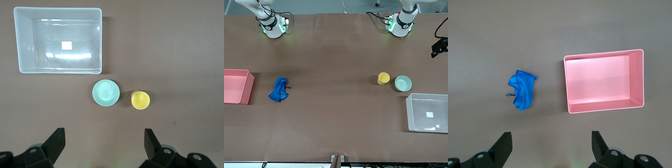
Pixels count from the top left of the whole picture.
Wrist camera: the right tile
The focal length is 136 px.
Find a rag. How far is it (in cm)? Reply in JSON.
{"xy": [522, 89], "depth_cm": 63.6}
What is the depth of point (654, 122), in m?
0.685
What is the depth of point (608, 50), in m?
0.637
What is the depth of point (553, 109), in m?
0.678
